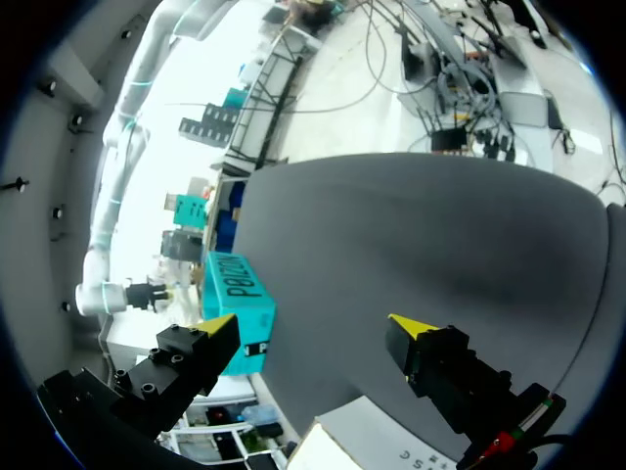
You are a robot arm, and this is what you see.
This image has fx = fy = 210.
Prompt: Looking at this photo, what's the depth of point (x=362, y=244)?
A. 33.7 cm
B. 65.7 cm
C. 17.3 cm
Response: A

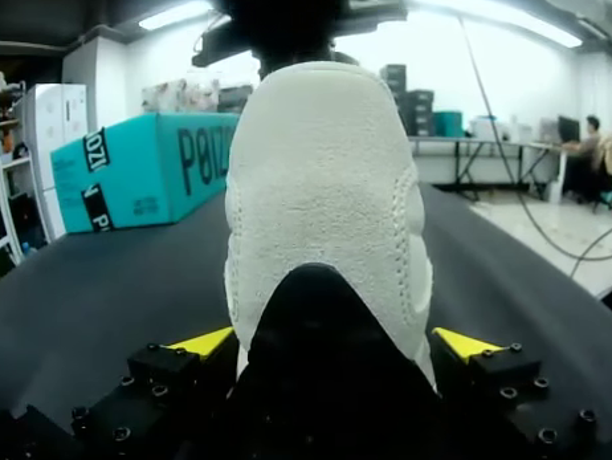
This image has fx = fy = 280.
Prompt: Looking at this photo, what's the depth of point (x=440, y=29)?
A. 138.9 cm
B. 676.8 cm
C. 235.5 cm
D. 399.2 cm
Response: C

